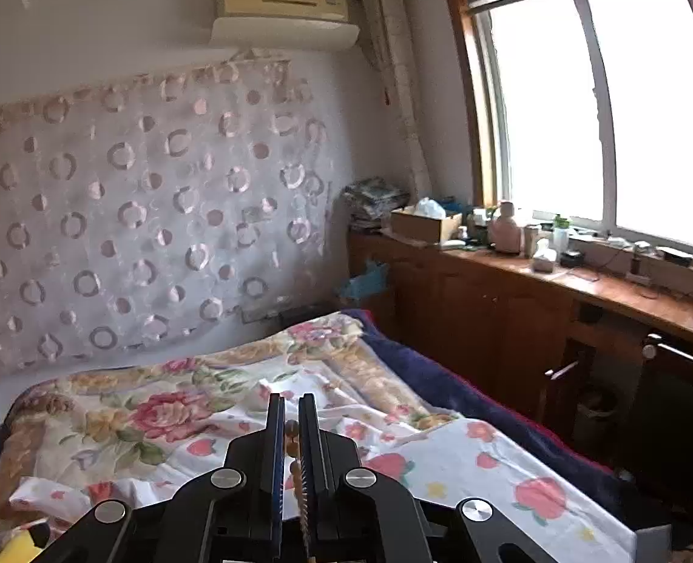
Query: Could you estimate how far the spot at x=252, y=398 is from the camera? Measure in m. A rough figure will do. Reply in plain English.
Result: The camera is separated from the spot at x=252, y=398 by 1.03 m.
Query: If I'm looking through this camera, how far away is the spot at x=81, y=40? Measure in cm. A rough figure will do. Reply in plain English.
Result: The spot at x=81, y=40 is at a depth of 128 cm.
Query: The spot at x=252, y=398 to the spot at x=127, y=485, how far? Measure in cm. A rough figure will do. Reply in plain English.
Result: The real-world distance between the spot at x=252, y=398 and the spot at x=127, y=485 is approximately 49 cm.
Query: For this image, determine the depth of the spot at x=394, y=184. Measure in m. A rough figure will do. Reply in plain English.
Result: The estimated depth of the spot at x=394, y=184 from the camera is 2.32 m.
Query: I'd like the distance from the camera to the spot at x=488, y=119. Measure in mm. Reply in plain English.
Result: The spot at x=488, y=119 sits 1818 mm from the camera.
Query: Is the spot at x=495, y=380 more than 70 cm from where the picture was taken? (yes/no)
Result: Yes
